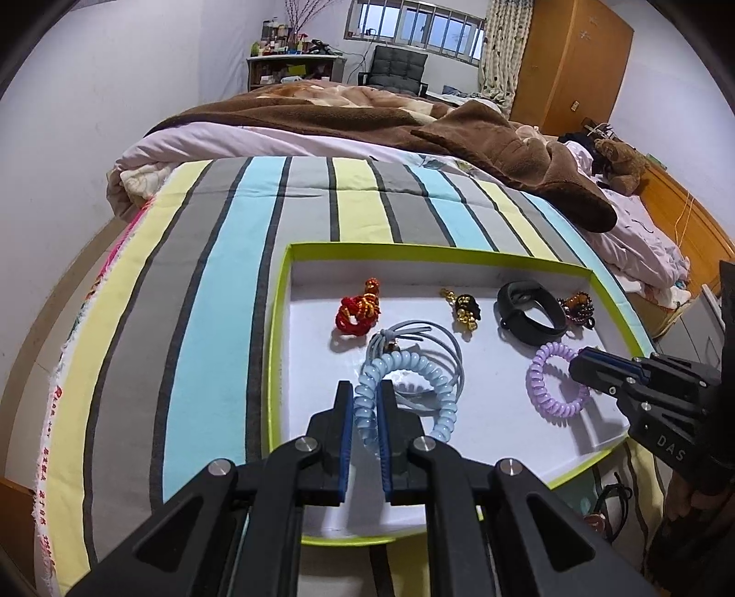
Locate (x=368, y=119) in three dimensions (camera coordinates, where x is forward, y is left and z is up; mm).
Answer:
(577, -12, 487)

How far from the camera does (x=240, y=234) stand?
20.6cm

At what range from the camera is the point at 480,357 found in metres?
0.16

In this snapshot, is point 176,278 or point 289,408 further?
point 176,278

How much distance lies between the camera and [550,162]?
47.8cm

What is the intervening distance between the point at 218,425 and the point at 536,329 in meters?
0.20

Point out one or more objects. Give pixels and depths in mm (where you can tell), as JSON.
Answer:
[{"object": "grey hair band", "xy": [441, 336]}, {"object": "pale blue coil hair tie", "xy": [427, 376]}, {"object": "purple coil hair tie", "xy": [551, 382]}, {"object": "brown blanket", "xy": [414, 123], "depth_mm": 634}]

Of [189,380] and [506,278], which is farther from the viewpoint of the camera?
[506,278]

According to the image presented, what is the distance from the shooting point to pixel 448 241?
0.24 metres

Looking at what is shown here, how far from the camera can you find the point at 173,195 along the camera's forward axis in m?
0.23

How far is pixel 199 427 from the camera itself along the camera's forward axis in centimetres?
11.4

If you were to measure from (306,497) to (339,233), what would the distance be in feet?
0.65

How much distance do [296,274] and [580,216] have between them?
644 mm

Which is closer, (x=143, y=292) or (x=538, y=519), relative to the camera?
(x=538, y=519)

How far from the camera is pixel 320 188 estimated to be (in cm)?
26.4

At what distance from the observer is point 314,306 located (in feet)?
0.56

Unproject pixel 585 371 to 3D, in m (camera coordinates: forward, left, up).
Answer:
(0.137, -0.142, -0.035)

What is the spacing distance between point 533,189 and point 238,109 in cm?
68.1
